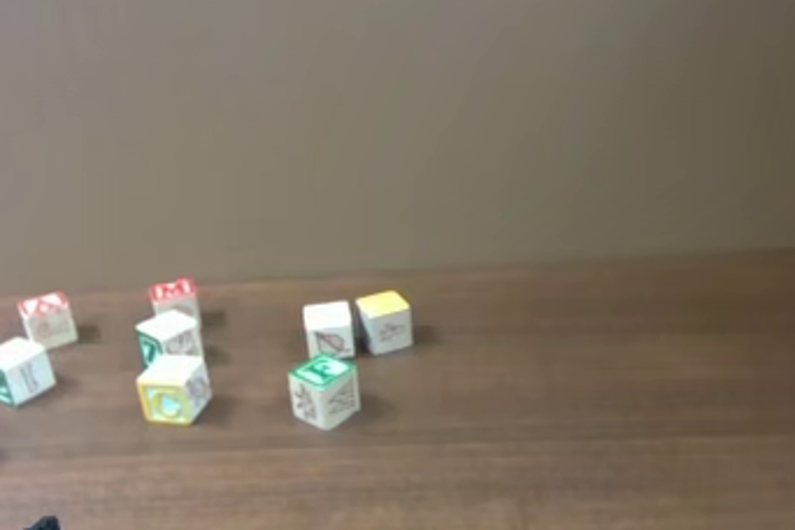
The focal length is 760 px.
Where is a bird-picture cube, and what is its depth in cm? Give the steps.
Position in the image: (326, 377)
Endpoints: (320, 356), (329, 427)
Span in pixels = √((329 - 320)² + (427 - 356)²) = 72 px
Real span ≈ 4.2 cm
Depth = focal length × real span / span in pixels = 760 × 4.2 / 72 = 44.3 cm
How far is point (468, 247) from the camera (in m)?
0.63
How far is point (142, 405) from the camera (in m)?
0.45
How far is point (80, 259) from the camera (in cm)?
62.2
